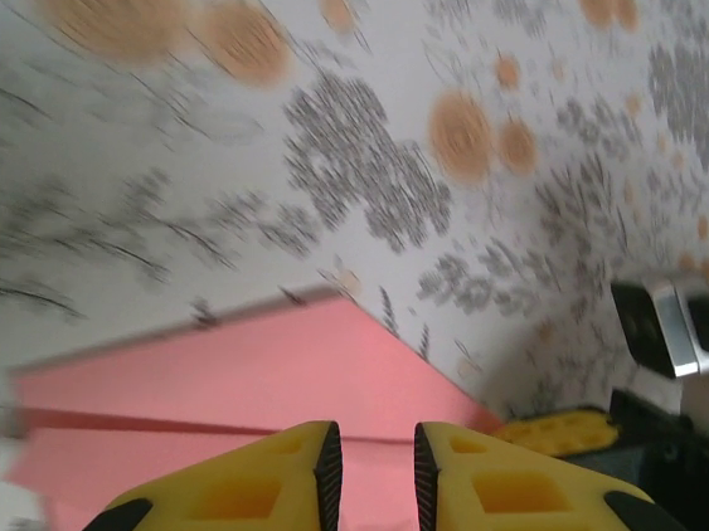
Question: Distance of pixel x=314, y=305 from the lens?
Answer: roughly 17.5 cm

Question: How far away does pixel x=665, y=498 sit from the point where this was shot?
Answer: roughly 18.3 cm

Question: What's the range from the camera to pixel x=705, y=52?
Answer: roughly 41.3 cm

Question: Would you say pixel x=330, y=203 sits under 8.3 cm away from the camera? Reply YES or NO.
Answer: NO

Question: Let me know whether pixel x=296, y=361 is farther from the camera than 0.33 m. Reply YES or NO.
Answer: NO

